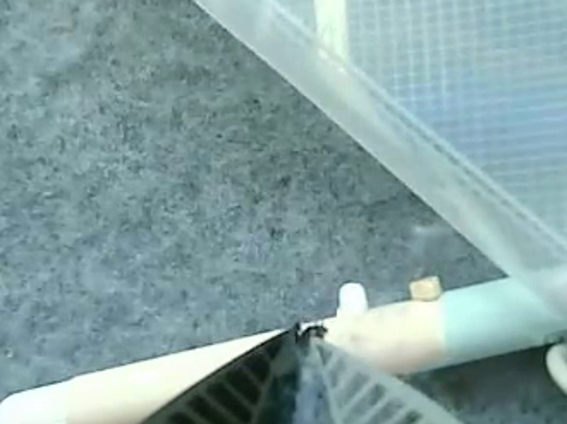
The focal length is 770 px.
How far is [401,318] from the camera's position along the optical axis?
0.127 meters

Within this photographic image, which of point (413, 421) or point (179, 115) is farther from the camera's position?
point (179, 115)

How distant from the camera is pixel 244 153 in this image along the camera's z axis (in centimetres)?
14.5

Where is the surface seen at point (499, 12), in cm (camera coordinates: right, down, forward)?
(3.9, -3.6, 13.8)

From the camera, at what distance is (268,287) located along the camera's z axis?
14.1 centimetres

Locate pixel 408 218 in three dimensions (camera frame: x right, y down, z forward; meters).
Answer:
(0.023, 0.001, 0.139)

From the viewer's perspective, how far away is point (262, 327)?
141 millimetres

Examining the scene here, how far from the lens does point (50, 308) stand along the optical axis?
146 mm

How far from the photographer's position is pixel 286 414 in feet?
0.387

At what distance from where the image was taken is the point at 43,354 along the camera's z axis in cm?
14.5

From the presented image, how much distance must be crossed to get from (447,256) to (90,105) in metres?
0.073

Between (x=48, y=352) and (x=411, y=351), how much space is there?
67 mm

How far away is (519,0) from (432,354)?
6.5 cm

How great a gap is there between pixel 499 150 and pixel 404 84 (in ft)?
0.067

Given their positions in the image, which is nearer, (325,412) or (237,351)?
(325,412)

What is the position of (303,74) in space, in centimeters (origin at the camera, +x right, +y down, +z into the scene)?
(0.4, -2.5, 14.1)

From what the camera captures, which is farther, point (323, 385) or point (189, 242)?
point (189, 242)

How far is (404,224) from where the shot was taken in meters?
0.139

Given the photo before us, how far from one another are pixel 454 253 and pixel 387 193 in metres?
0.016

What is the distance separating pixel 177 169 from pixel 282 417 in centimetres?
5.4

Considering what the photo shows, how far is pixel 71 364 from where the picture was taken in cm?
14.4
